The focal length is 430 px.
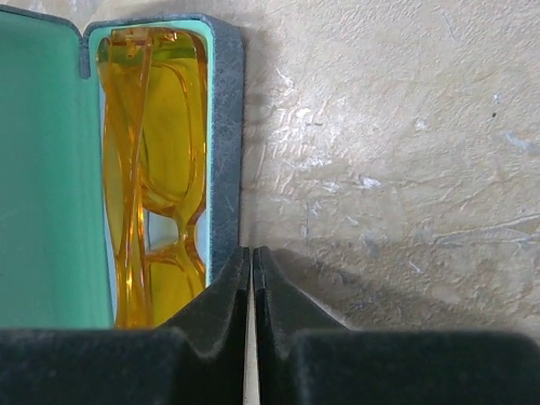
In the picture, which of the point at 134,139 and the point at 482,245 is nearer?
the point at 482,245

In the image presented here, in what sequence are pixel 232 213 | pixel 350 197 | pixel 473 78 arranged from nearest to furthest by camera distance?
pixel 473 78 < pixel 350 197 < pixel 232 213

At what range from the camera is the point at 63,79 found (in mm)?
156

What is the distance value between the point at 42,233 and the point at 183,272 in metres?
0.055

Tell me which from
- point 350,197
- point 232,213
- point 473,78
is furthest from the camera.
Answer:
point 232,213

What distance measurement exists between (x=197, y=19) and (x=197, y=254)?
3.20 inches

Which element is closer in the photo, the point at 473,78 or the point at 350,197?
the point at 473,78

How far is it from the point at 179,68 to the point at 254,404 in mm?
131

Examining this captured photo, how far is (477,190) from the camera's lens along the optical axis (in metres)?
0.111

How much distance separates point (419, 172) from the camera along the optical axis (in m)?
0.118

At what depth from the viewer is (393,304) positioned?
0.129 meters

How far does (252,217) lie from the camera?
0.501 feet

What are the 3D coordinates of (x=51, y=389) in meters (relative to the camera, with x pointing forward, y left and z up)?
(0.031, 0.017, -0.014)

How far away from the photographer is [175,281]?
0.533 feet

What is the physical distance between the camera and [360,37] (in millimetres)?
120

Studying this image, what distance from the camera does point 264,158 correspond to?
0.145m

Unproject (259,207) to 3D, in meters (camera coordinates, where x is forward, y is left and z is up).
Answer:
(0.150, 0.004, -0.002)

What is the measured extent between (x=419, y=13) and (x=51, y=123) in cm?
12.9

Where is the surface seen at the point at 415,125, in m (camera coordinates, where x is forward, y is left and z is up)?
(0.116, -0.039, 0.021)

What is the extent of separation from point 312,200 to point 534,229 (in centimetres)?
6.1

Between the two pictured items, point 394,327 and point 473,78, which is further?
point 394,327

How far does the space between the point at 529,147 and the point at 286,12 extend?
3.06 inches

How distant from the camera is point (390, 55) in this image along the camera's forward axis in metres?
0.116
